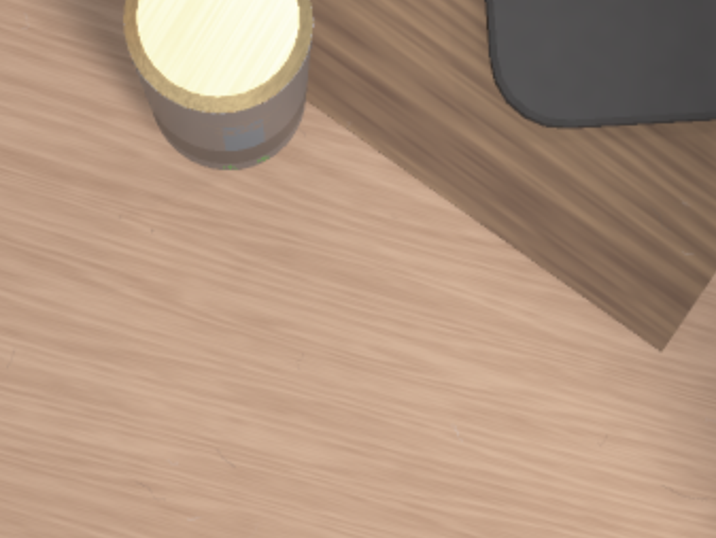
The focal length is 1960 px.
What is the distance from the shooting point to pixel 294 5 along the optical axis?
55.3cm

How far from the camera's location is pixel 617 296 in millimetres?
686

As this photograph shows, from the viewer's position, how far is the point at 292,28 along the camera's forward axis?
0.55 metres

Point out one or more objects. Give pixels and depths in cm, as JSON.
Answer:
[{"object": "can", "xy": [222, 45], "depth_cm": 55.2}]

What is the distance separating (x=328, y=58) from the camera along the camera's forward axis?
68.8 cm

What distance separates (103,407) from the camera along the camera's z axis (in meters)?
0.68

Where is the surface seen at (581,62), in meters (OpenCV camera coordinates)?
(0.078, -0.072, 0.682)

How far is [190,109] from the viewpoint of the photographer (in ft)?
1.82

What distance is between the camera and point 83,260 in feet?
2.23

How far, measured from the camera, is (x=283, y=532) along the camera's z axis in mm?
676
